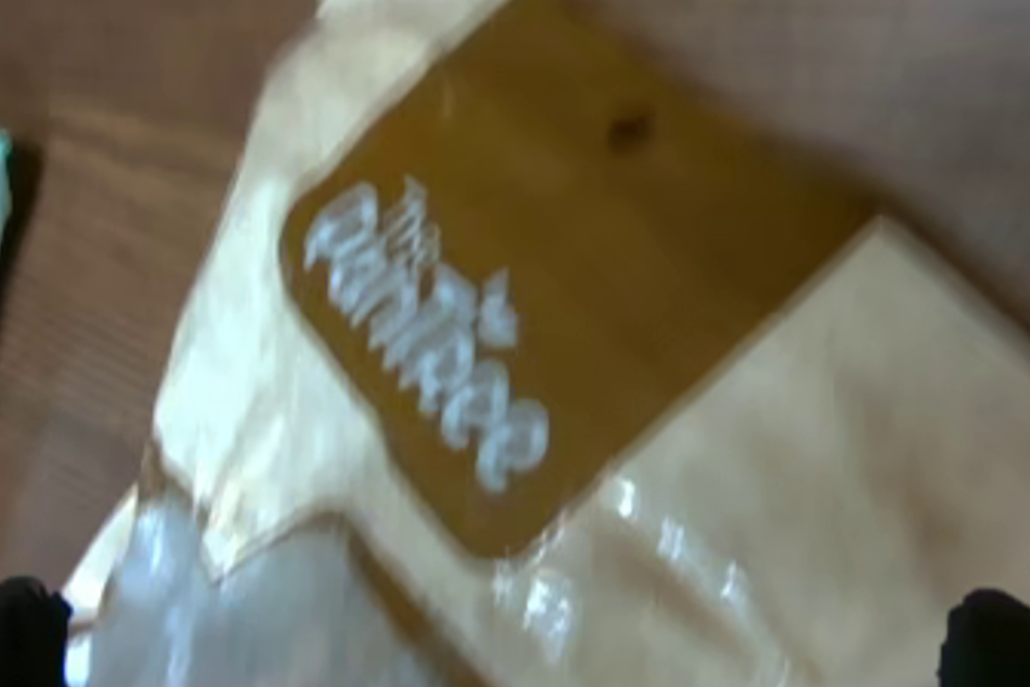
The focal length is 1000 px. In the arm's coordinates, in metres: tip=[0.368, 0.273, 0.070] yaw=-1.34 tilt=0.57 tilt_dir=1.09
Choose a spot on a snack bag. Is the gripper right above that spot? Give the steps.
Snack bag: pixel (577, 348)
Going straight down, the gripper lands at: (612, 563)
Gap right in the image ≈ -0.008 m
Gap up in the image ≈ 0.024 m
Image right, in the arm's axes = (cos(yaw), sin(yaw)) = (cos(-1.34), sin(-1.34)) = (0.229, -0.973)
Image up, in the arm's axes = (-sin(yaw), cos(yaw)) = (0.973, 0.229)
Move = gap right * image right + gap up * image up = -0.008 * (0.229, -0.973) + 0.024 * (0.973, 0.229) = (0.022, 0.013) m
Target = tip + move = (0.368, 0.273) + (0.022, 0.013) = (0.390, 0.286) m
Length of the move = sqrt(0.022^2 + 0.013^2) = 0.026 m
Lined up (within 0.02 m)? 0.026 >= 0.02, so no
